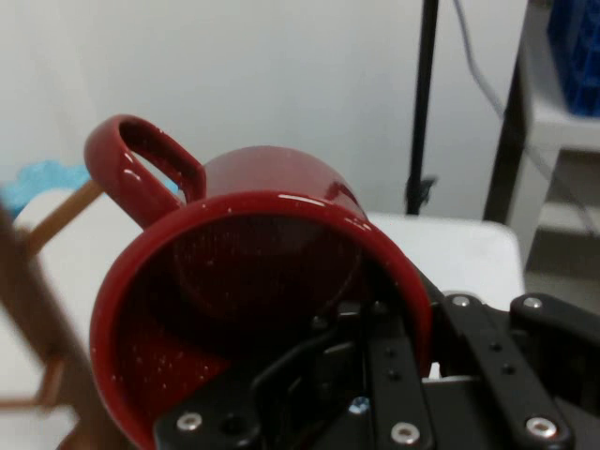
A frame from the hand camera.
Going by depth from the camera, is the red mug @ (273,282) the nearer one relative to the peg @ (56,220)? Yes.
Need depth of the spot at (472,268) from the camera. Around 0.591 m.
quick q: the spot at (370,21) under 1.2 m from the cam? Yes.
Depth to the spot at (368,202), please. The depth is 1.182 m.
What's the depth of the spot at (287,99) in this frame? It's about 1.029 m away.
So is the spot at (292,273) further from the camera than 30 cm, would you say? No.
